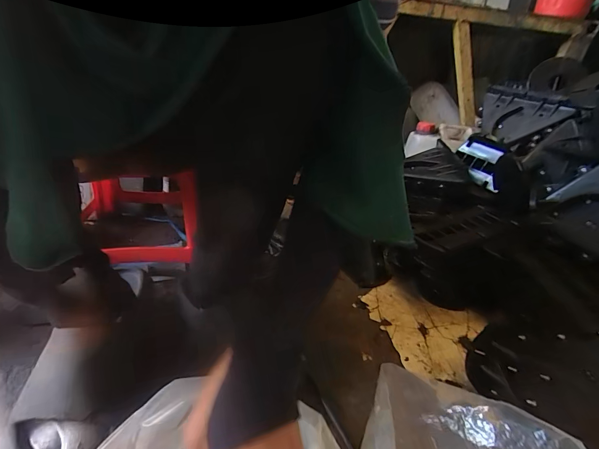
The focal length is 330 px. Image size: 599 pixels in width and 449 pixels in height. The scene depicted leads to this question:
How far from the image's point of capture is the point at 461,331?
0.589 metres

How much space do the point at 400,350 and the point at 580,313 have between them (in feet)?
0.812

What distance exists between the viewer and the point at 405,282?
0.695 meters

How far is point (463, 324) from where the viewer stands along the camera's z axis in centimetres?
60.5

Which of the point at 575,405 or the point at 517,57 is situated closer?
the point at 575,405

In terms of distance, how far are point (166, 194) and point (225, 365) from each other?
0.689 m

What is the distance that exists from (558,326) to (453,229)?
0.210 meters

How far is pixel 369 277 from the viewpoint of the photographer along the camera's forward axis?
2.155 feet

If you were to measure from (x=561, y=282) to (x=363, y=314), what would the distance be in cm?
30.7

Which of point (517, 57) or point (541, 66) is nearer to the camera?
point (541, 66)

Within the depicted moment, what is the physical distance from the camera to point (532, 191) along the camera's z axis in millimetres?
561

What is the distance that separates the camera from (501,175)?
2.267 feet

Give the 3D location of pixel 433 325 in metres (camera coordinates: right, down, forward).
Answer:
(0.245, 0.185, 0.597)

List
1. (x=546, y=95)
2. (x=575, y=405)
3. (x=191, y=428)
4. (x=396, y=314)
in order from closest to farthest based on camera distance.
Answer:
1. (x=191, y=428)
2. (x=575, y=405)
3. (x=396, y=314)
4. (x=546, y=95)

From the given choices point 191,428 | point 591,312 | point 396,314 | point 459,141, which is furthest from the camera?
point 459,141

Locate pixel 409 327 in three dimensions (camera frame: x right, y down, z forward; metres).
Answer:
(0.198, 0.186, 0.586)

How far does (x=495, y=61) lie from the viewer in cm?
117.6

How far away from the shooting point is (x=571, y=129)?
0.680 metres

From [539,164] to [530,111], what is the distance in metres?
0.222

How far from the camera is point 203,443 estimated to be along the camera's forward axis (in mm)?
210

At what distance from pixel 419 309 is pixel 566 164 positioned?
0.376 metres

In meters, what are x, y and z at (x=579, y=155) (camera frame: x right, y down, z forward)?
(0.493, -0.121, 0.573)
